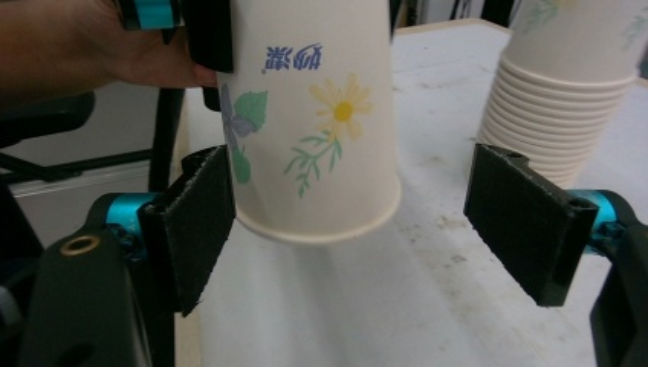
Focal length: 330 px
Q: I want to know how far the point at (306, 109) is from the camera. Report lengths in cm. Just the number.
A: 10.1
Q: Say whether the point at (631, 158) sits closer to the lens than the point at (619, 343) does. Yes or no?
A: No
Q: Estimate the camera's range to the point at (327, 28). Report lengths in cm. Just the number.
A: 9.2
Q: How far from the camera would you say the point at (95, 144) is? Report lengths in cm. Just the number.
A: 136.4
